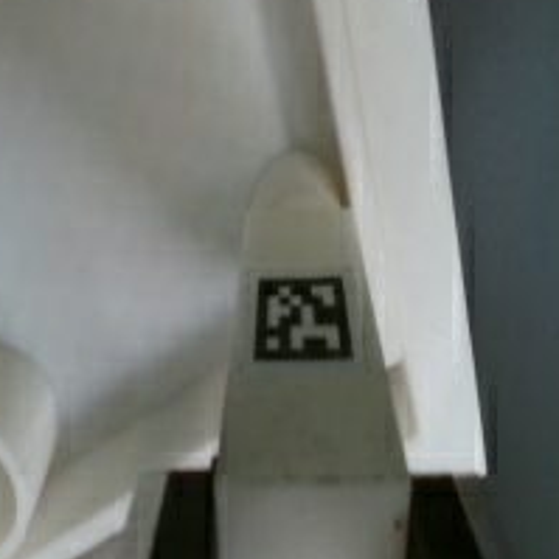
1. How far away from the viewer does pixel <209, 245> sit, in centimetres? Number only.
15.9
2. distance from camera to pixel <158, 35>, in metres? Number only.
0.142
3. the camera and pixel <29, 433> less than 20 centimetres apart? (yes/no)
yes
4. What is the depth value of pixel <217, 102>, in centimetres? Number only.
14.7
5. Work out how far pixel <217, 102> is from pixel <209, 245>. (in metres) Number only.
0.029
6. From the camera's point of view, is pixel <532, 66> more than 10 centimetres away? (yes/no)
yes
